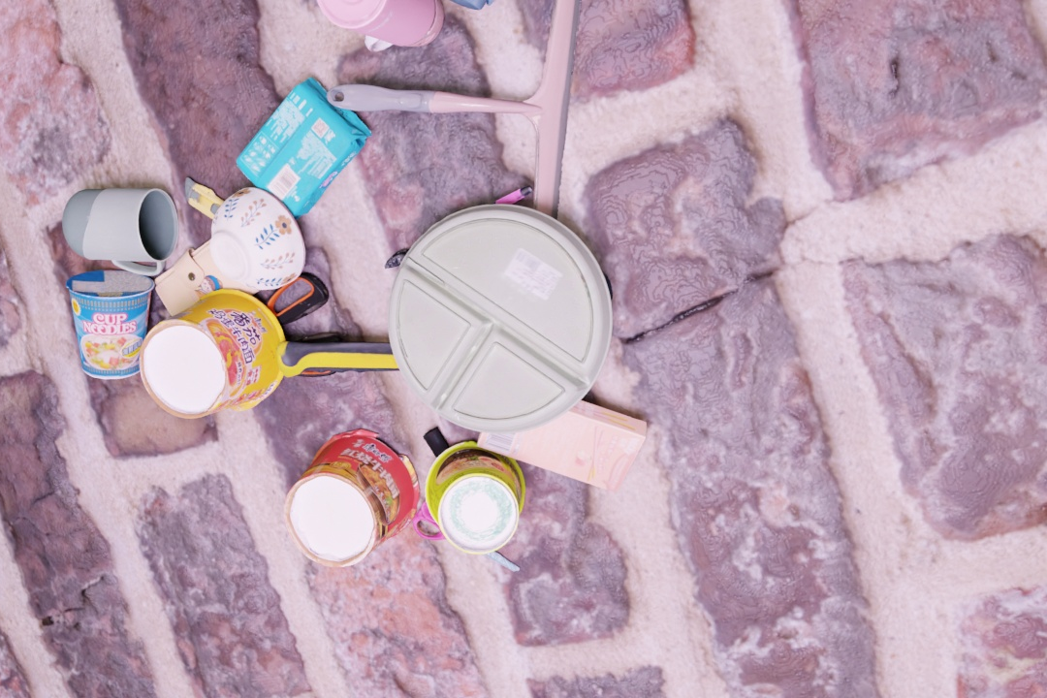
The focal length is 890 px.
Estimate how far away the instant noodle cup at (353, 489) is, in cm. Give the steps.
Edge pixels: (392, 448), (309, 559)
True size across the view ≈ 15.5 cm
Size in the image = sqrt((392 - 309)^2 + (559 - 448)^2) = 139 px
Depth = focal length * true size / size in the image = 890 * 15.5 / 139 = 99.2 cm
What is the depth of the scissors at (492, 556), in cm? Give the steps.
Edge pixels: (418, 507), (519, 571)
True size across the view ≈ 13.6 cm
Size in the image = sqrt((519 - 418)^2 + (571 - 507)^2) = 120 px
Depth = focal length * true size / size in the image = 890 * 13.6 / 120 = 100.9 cm
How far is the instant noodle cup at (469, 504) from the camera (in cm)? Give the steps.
Edge pixels: (474, 441), (474, 554)
True size across the view ≈ 11.8 cm
Size in the image = 554 - 441 = 113 px
Depth = focal length * true size / size in the image = 890 * 11.8 / 113 = 92.9 cm
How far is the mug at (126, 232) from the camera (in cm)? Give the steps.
Edge pixels: (62, 230), (178, 230)
True size across the view ≈ 13.4 cm
Size in the image = 178 - 62 = 116 px
Depth = focal length * true size / size in the image = 890 * 13.4 / 116 = 102.8 cm
